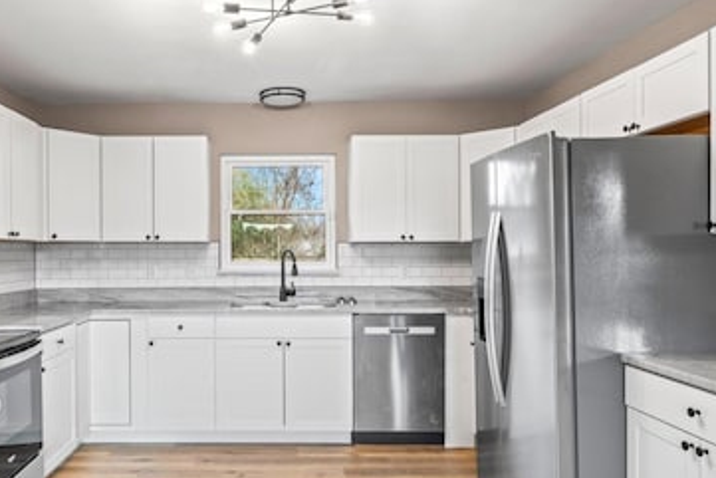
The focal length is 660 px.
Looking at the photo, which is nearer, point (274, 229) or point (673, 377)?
point (673, 377)

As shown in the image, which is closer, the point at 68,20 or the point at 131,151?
the point at 68,20

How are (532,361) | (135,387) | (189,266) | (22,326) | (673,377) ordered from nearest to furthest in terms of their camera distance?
(673,377) < (532,361) < (22,326) < (135,387) < (189,266)

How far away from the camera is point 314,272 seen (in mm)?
5005

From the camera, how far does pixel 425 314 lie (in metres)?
4.39

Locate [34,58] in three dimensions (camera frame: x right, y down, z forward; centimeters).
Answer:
(-192, -108, 371)

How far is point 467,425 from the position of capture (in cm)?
438

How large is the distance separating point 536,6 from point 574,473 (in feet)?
6.91

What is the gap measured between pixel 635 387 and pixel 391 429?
215 centimetres

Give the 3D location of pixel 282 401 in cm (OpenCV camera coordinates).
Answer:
(-51, 108, 429)

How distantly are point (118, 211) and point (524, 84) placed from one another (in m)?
2.99

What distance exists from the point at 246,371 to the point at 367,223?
1389 millimetres

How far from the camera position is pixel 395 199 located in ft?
15.9

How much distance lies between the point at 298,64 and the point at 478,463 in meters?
2.51

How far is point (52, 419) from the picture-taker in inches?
136

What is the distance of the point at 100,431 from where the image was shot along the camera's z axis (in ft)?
13.6

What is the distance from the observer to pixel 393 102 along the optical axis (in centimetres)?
515

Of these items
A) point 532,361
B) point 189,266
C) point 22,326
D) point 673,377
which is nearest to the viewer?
point 673,377

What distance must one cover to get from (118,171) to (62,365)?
5.05 feet

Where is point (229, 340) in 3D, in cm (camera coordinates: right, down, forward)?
(-86, 67, 426)

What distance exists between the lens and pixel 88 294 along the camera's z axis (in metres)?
4.78

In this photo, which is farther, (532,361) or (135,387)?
(135,387)

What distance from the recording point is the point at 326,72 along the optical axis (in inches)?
169
